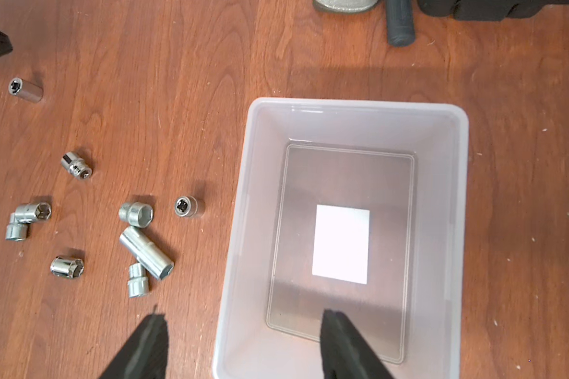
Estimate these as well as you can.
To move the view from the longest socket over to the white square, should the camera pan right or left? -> right
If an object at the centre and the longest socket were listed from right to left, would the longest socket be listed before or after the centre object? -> after
